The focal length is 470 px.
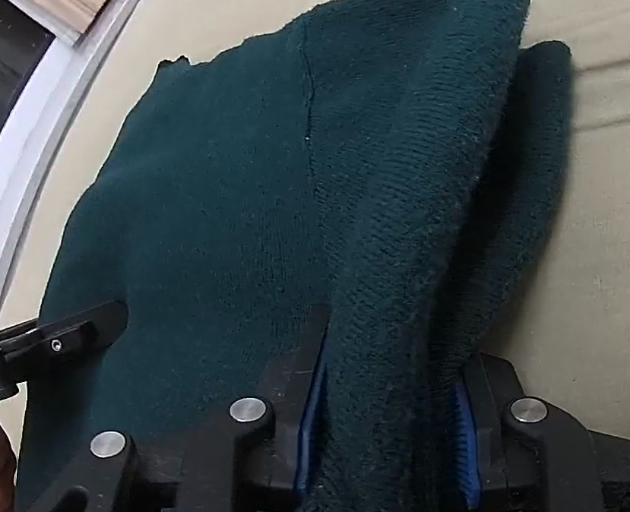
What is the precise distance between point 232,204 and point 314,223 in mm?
40

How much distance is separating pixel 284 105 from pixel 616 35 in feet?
0.37

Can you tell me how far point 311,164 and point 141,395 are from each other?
0.337 ft

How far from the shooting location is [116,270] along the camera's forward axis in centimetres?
20.4

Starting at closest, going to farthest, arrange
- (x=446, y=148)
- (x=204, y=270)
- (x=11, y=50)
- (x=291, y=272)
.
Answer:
(x=446, y=148) → (x=291, y=272) → (x=204, y=270) → (x=11, y=50)

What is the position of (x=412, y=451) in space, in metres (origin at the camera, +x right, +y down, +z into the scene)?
(0.016, 0.036, 0.079)

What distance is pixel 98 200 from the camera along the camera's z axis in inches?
9.07

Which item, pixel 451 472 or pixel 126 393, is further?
pixel 126 393

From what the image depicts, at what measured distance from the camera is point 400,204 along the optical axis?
9.2 centimetres

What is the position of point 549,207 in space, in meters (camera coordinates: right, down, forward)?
(0.055, -0.011, 0.100)

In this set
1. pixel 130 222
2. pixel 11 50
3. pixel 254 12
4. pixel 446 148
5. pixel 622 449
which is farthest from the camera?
pixel 11 50

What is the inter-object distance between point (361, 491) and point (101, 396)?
13.4 centimetres

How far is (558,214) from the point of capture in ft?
0.33

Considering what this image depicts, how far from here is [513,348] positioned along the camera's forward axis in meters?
0.10

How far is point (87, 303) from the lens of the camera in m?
0.20

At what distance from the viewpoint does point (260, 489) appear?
6.9 centimetres

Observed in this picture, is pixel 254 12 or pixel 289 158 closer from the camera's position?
pixel 289 158

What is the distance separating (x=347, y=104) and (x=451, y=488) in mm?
108

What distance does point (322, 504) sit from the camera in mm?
78

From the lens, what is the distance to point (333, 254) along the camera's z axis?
12.4cm

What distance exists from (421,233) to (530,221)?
0.03 m

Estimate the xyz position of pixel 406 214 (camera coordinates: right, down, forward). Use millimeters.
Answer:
(18, -8, 91)
